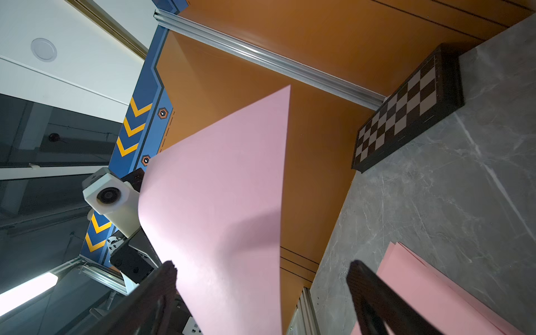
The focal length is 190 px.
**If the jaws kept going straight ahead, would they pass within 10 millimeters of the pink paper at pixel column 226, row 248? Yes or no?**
No.

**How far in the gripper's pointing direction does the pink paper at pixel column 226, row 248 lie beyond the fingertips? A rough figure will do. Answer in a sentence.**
The approach depth from the fingertips to the pink paper at pixel column 226, row 248 is about 19 millimeters.

